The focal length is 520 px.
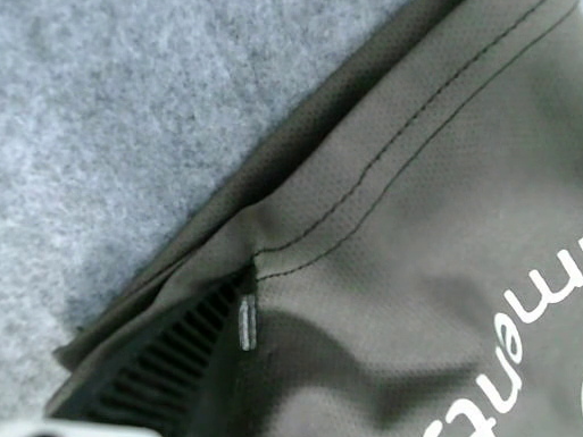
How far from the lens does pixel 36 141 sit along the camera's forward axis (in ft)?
0.350

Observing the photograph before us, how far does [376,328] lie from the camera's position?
14.6cm

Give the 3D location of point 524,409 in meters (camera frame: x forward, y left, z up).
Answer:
(0.173, -0.075, -0.062)

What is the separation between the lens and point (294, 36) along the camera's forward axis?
116 millimetres

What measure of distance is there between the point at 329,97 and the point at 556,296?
100 mm

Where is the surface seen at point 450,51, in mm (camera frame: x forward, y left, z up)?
(133, -41, 43)

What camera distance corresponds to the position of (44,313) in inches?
4.67

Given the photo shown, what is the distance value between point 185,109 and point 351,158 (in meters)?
0.044

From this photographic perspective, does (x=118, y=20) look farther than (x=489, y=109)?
No

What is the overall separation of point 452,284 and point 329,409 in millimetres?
50

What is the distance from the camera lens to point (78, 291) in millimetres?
119

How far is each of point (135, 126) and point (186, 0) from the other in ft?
0.094

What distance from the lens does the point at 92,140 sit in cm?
11.0

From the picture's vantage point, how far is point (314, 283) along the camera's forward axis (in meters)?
0.136

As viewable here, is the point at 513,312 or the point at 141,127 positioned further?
the point at 513,312

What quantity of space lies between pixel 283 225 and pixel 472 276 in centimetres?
6.3

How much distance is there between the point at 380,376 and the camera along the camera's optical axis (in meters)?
0.149

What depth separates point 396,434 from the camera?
151 mm

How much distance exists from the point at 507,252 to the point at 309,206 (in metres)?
0.067

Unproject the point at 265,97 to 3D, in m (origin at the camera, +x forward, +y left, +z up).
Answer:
(0.118, 0.006, 0.028)

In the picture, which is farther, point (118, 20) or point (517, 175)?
point (517, 175)
